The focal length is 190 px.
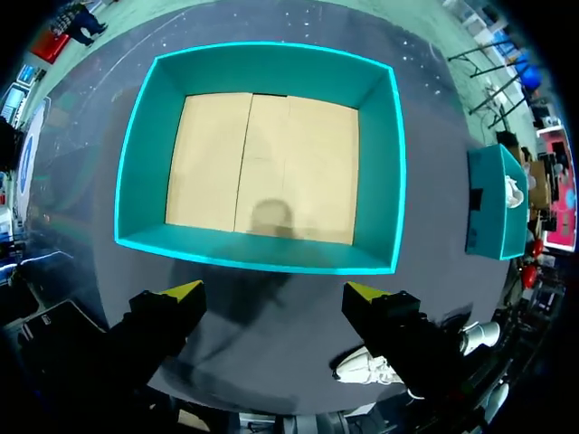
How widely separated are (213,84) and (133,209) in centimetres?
25.7

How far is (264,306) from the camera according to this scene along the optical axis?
340 millimetres

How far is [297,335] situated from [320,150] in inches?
14.63

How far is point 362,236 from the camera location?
29.8 centimetres

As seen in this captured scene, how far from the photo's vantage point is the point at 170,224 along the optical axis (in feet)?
1.034

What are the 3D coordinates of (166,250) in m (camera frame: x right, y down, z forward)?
(-0.133, 0.039, 0.189)

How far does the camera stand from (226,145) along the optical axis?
1.033ft

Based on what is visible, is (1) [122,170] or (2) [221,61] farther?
(2) [221,61]

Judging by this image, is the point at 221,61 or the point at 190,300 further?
the point at 221,61

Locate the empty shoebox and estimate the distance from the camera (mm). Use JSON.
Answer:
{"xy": [262, 252], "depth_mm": 231}

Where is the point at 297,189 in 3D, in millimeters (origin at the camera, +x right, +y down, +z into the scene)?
(24, -46, 324)

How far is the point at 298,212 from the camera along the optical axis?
326 millimetres

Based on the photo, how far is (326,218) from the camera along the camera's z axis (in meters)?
0.329

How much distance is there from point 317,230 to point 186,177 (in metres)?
0.256

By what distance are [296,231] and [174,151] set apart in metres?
0.278

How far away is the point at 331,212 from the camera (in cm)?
32.9

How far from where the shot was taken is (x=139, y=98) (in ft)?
0.579

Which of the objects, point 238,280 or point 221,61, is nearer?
point 221,61
